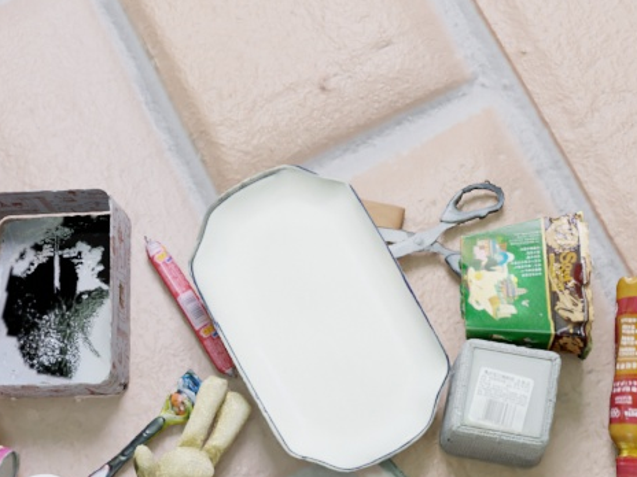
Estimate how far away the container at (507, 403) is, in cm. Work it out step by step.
Edge pixels: (510, 344), (490, 462)
Real size ≈ 9.9 cm
Size in the image = √((510 − 490)² + (462 − 344)²) = 120 px
Focal length ≈ 1260 px
Distance from the camera = focal length × real size / size in the image = 1260 × 9.9 / 120 = 104.0 cm
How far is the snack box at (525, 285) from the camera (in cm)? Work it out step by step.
Edge pixels: (580, 213), (580, 358)
Real size ≈ 12.3 cm
Size in the image = 358 − 213 = 145 px
Distance from the camera = focal length × real size / size in the image = 1260 × 12.3 / 145 = 106.9 cm
